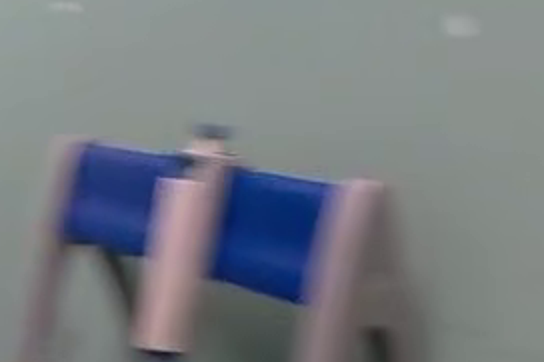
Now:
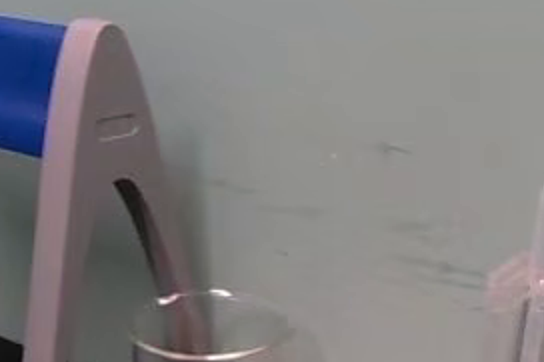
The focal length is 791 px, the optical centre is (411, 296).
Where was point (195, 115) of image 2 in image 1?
[437, 261]
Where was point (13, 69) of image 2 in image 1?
[281, 222]
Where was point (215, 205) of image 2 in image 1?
[450, 348]
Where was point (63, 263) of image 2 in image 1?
out of view
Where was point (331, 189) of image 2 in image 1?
out of view
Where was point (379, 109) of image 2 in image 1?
out of view
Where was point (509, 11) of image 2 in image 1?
out of view
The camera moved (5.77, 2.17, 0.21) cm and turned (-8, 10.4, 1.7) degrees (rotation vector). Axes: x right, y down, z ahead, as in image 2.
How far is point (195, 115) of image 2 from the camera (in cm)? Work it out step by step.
Match in image 1: (437, 261)
Lens distortion: small
Corrected for the turn = (437, 261) rotated by (8, -10.4, -1.7) degrees = (289, 149)
Shift in x = 289 - 195 = 94 px
Pixels from centre = 289 - 411 = -122 px
Depth = (focal length * move right - pixels from centre * move ahead) / shift = (791 * 5.77 - (-122) * 0.21) / 94 = (4564.07 - (-25.62)) / 94 = 4589.69 / 94 = 48.8 cm
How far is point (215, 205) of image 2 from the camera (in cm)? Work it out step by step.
Match in image 1: (450, 348)
Lens distortion: small
Corrected for the turn = (450, 348) rotated by (8, -10.4, -1.7) degrees = (305, 238)
Shift in x = 305 - 215 = 90 px
Pixels from centre = 305 - 411 = -106 px
Depth = (focal length * move right - pixels from centre * move ahead) / shift = (791 * 5.77 - (-106) * 0.21) / 90 = (4564.07 - (-22.26)) / 90 = 4586.33 / 90 = 51.0 cm
